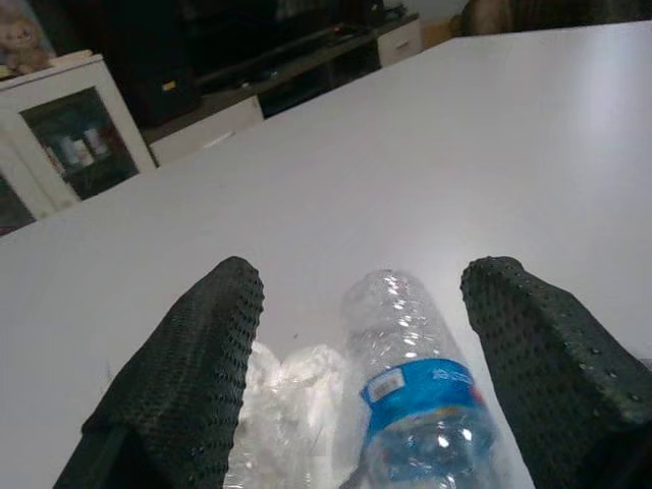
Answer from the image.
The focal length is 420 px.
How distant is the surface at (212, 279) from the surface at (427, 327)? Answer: ~0.126m
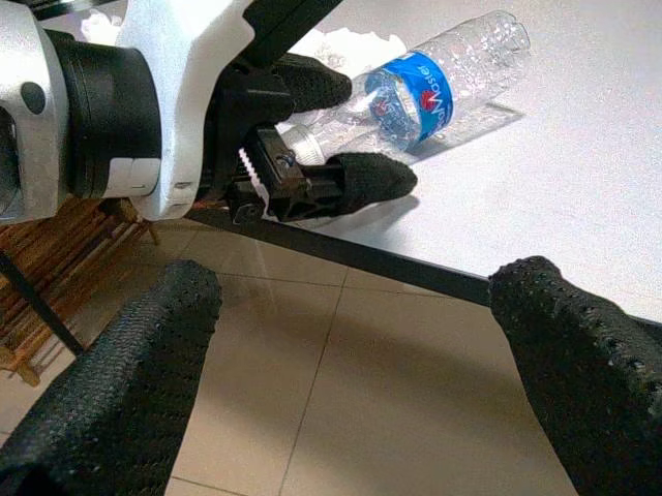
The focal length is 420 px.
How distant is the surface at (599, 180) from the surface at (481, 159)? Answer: ~0.060m
